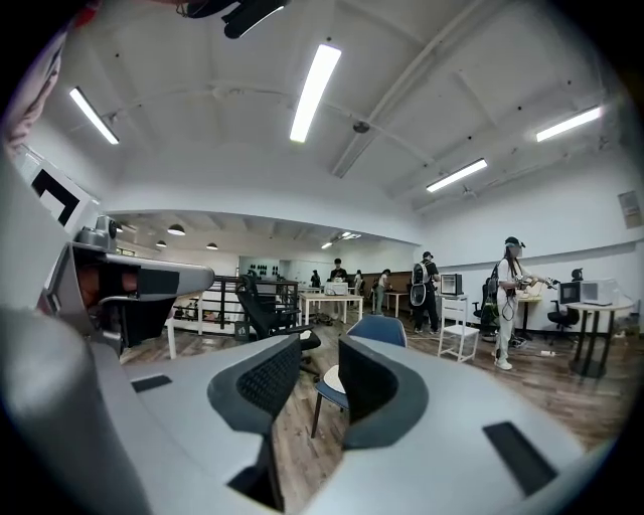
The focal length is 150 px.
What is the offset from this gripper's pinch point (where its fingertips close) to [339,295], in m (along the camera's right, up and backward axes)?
(0.332, -0.652, -2.728)

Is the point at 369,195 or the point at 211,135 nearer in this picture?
the point at 211,135

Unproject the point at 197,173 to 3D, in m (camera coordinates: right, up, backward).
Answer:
(-2.266, 1.543, -2.077)

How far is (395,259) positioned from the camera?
470.3 centimetres

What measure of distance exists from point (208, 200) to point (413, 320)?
509.4 cm

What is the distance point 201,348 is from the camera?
1.48 m

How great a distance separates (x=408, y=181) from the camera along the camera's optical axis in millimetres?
2924

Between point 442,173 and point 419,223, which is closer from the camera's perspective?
point 442,173

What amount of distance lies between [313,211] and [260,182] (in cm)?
111.0

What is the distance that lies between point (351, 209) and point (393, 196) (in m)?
1.29

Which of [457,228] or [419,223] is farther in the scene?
[419,223]

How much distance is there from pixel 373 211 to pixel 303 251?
287.2cm

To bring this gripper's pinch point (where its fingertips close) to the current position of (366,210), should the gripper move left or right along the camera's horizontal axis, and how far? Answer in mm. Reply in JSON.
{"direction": "right", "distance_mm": 960}

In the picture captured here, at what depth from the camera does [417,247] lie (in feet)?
12.54

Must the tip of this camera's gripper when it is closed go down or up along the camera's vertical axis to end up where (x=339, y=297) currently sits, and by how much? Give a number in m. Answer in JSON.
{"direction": "down", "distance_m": 0.658}

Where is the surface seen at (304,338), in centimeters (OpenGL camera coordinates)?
(-17.0, -74.9, -131.5)

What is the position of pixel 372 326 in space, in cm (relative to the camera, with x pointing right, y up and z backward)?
(33.9, -46.1, -94.8)

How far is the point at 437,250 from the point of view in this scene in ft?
10.95

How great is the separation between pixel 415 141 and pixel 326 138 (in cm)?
148.6

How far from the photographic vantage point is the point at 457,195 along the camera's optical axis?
2578 mm

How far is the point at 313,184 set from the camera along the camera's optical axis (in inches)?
109.05

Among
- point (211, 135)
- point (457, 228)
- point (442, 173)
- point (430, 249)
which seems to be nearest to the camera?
point (211, 135)

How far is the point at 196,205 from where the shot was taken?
2060mm

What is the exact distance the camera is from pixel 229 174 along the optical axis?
227.5 centimetres

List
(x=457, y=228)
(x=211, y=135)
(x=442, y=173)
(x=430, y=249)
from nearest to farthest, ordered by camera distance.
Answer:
1. (x=211, y=135)
2. (x=442, y=173)
3. (x=457, y=228)
4. (x=430, y=249)

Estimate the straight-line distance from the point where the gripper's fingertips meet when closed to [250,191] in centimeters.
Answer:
287.0

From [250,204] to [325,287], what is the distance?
204.1cm
